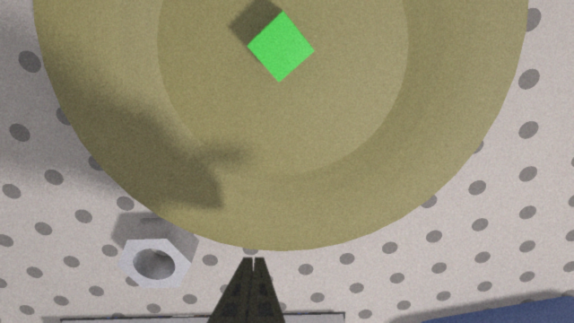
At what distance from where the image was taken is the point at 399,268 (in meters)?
0.222

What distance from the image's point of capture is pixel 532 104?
0.170 meters

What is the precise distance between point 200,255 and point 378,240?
118 millimetres

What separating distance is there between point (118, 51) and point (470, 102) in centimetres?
16.7

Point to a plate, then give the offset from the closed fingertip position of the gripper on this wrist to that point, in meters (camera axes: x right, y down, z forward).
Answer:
(292, 135), offset (0.018, -0.062, 0.028)

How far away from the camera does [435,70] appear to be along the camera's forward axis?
0.153 metres

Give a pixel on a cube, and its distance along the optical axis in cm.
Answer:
(281,47), 13.3 cm

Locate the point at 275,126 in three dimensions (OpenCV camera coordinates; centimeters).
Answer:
(-0.6, -1.8, 16.9)

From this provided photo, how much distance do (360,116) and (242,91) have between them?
2.46 inches

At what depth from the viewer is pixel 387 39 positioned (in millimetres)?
151

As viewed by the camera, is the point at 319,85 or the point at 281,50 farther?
the point at 319,85

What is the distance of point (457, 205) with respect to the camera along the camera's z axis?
0.651 feet

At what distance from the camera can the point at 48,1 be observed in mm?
130

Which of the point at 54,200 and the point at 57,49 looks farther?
the point at 54,200

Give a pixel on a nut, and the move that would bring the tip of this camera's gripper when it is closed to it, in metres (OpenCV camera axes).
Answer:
[153, 263], offset (-0.071, 0.017, 0.061)

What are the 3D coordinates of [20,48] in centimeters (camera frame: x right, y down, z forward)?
(-12.8, -5.5, 15.4)

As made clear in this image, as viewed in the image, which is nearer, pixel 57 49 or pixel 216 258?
pixel 57 49

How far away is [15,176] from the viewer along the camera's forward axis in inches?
7.29

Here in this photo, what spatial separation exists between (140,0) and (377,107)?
0.121m

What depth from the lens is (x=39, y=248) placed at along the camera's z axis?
20.9 centimetres
